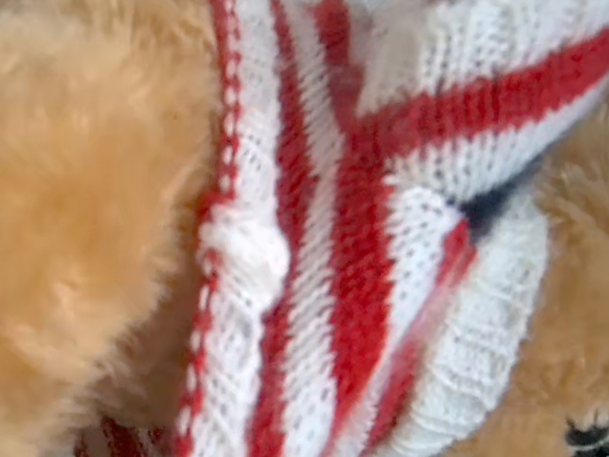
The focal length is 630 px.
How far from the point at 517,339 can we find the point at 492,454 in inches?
0.96

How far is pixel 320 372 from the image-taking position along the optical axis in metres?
0.09

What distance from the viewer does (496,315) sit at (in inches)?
4.39

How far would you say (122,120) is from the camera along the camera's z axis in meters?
0.09

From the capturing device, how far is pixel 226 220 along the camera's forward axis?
0.09 metres

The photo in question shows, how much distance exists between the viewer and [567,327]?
13.0 cm

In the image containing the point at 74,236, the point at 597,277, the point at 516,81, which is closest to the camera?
the point at 74,236

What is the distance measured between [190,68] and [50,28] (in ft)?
0.07

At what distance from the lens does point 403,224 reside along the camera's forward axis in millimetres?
97

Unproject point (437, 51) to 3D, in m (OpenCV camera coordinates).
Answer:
(0.017, -0.023, 0.098)

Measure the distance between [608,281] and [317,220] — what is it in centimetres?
6.6

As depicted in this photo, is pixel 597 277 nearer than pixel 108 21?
No

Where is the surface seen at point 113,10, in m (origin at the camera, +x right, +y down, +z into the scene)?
(-0.031, -0.032, 0.098)

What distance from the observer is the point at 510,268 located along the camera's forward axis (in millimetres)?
113

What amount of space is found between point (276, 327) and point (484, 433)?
0.05 meters

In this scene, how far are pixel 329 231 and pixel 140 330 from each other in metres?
0.03

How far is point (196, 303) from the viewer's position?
0.283ft

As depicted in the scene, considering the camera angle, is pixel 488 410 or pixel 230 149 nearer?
pixel 230 149

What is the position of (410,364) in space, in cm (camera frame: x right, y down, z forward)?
(1.5, 2.0, 10.0)

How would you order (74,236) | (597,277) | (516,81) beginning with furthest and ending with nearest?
1. (597,277)
2. (516,81)
3. (74,236)

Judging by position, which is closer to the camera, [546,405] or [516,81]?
[516,81]

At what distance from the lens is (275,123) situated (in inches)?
3.98

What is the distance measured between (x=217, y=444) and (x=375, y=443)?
3.6 cm
